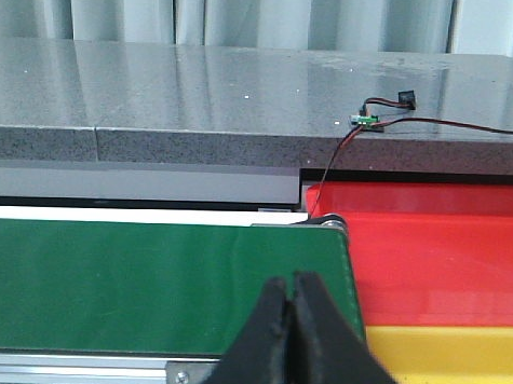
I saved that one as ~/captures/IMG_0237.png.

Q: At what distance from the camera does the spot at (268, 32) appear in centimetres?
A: 123.9 cm
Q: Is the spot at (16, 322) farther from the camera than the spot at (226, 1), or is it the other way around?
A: the spot at (226, 1)
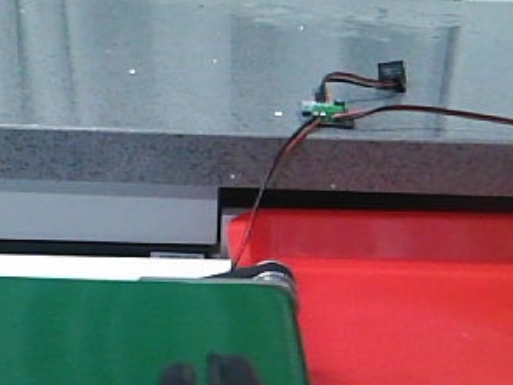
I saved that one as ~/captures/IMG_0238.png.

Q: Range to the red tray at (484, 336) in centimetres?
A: 52.7 cm
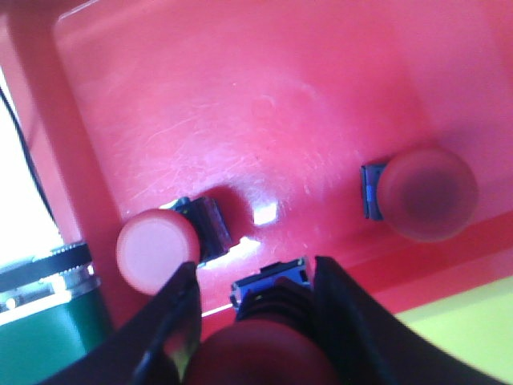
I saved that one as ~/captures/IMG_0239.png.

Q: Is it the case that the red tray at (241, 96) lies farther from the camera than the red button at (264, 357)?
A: yes
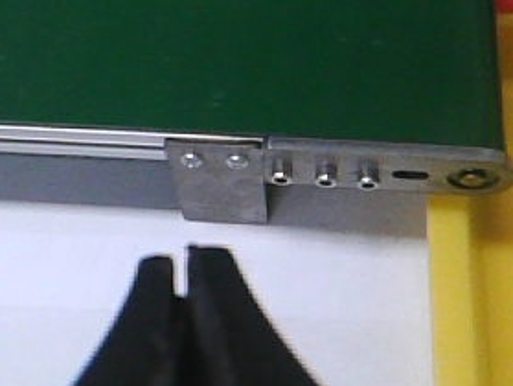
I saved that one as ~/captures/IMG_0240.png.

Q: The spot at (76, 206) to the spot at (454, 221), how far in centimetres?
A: 14.9 cm
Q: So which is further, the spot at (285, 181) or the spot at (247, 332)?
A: the spot at (285, 181)
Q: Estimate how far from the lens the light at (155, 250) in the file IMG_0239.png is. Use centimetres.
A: 17.7 cm
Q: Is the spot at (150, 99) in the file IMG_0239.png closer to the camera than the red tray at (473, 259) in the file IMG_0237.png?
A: yes
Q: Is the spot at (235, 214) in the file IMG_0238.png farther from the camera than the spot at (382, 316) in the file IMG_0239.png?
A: yes
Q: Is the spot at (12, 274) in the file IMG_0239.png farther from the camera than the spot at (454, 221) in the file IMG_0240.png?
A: no
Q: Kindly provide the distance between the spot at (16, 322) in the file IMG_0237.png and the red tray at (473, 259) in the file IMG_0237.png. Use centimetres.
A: 39.8 cm
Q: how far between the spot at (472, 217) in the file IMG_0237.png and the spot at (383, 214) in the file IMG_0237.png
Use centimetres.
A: 10.1 cm
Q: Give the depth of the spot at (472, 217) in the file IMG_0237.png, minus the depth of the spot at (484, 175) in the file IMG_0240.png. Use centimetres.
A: 28.8 cm
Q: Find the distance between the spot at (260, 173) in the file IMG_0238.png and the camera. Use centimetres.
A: 57.9 cm
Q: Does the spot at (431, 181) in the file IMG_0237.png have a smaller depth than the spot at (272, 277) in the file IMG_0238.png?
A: no
